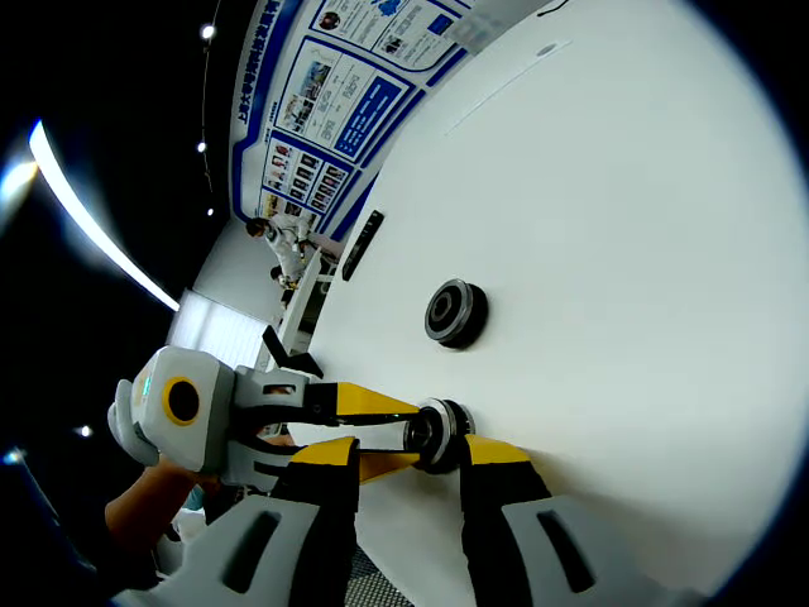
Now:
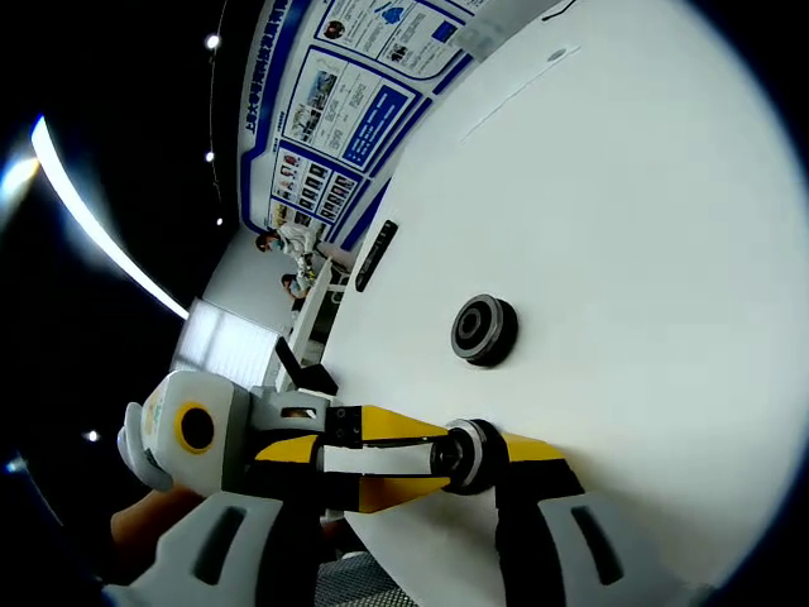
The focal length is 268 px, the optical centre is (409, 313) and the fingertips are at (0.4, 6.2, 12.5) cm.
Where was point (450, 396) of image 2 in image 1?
[422, 376]
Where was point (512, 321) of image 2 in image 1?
[482, 305]
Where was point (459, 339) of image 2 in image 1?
[431, 321]
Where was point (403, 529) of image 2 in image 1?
[379, 504]
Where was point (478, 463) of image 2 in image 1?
[446, 441]
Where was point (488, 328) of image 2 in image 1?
[458, 311]
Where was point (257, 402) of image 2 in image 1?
[241, 380]
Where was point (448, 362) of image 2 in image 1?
[421, 344]
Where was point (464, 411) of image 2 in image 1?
[435, 391]
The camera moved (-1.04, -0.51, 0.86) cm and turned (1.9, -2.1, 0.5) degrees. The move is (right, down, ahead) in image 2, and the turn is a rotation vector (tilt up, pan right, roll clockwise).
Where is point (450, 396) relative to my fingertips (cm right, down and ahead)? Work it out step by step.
Match in image 1: (422, 376)
Lens distortion: too large to triangulate
Depth ≈ 17.8 cm
Right of the camera ≈ 2.8 cm
Down from the camera ≈ 5.7 cm
From the fingertips = (right, down, depth) − fingertips = (2.8, 5.7, 17.8) − (0.4, 6.2, 12.5) = (2.4, -0.5, 5.3) cm
If I closed now, would that point be between the fingertips? no
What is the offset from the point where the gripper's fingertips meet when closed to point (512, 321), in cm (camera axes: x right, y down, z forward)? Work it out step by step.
Match in image 1: (482, 305)
Lens distortion: too large to triangulate
Depth ≈ 14.8 cm
Right of the camera ≈ 6.0 cm
Down from the camera ≈ 0.5 cm
From the fingertips = (right, down, depth) − fingertips = (6.0, 0.5, 14.8) − (0.4, 6.2, 12.5) = (5.6, -5.7, 2.3) cm
If I closed now, would that point be between the fingertips? no
